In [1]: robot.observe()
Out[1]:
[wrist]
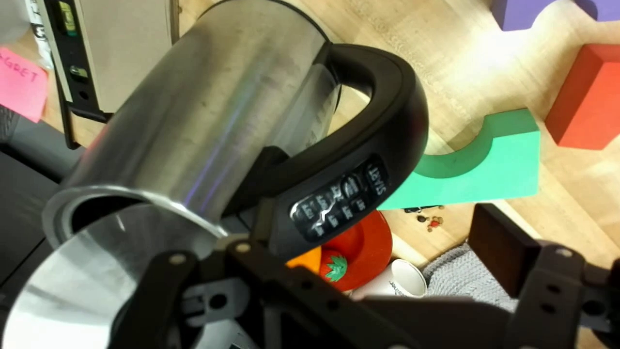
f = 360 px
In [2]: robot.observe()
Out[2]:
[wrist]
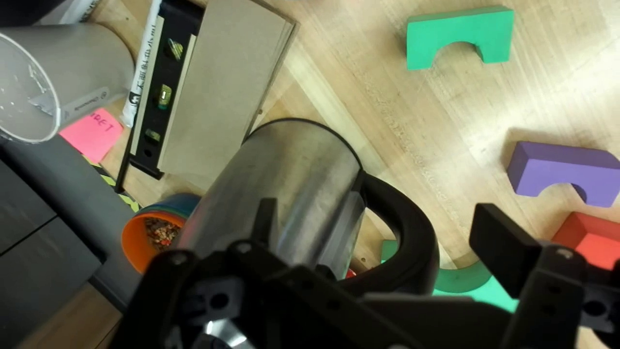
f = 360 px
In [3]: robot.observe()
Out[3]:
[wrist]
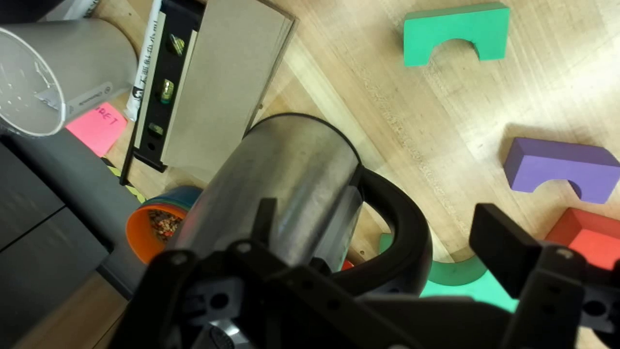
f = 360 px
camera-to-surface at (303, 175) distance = 12 in.
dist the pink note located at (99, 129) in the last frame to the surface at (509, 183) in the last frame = 19 in.
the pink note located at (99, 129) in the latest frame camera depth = 19 in.
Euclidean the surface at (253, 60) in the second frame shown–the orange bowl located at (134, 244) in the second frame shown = 11 in.
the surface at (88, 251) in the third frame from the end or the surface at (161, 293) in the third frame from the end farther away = The surface at (88, 251) in the third frame from the end.
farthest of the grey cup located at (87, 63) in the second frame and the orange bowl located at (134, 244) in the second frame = The orange bowl.
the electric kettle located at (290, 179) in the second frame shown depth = 12 in.
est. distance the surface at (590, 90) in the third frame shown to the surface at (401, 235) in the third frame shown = 8 in.
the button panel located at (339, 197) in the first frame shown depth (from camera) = 6 in.
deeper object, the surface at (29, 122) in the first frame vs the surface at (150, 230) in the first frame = The surface at (29, 122) in the first frame.
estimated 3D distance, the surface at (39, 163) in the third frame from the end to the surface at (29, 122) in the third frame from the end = 12 in.
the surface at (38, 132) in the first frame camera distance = 78 in.
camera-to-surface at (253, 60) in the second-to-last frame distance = 14 in.
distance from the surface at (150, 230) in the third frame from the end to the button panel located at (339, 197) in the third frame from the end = 3 in.
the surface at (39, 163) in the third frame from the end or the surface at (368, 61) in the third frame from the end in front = The surface at (368, 61) in the third frame from the end.
